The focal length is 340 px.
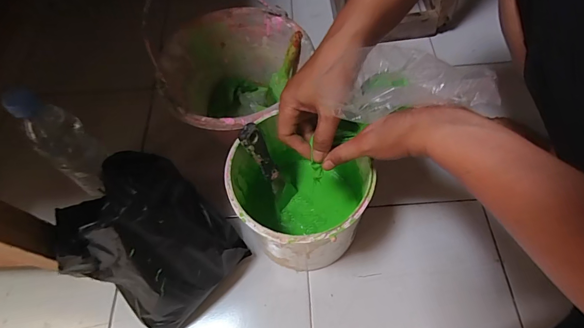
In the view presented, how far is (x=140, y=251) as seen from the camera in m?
0.400

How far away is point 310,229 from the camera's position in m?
0.524

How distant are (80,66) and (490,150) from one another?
3.739 ft

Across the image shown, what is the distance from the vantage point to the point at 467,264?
51.5cm

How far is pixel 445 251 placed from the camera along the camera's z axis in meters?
0.530

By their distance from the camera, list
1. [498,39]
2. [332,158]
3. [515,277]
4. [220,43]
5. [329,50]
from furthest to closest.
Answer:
[498,39] → [220,43] → [515,277] → [332,158] → [329,50]

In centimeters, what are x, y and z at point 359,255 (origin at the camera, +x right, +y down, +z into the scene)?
(10.7, 14.5, 53.8)

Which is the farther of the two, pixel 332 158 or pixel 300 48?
pixel 300 48

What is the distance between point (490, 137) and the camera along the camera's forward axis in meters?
0.282

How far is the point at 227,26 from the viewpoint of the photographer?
614 mm

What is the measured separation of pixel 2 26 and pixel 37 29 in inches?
2.87

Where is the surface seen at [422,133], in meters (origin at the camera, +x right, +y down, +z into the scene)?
(0.119, -0.028, 0.309)

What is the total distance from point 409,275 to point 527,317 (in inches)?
6.57

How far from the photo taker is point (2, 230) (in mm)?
374

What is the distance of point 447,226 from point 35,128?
611 mm

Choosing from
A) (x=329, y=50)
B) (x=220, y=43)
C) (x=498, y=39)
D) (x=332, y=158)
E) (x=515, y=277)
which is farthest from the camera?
(x=498, y=39)

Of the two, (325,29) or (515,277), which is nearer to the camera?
(515,277)

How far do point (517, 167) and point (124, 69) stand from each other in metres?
1.148

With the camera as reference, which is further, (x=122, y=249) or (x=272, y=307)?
(x=272, y=307)

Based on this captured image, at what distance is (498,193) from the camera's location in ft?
0.870

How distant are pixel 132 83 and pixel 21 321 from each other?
80.4cm

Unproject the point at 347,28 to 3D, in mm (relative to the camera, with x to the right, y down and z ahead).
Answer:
(52, -126, 318)

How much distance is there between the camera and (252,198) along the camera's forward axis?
601 millimetres
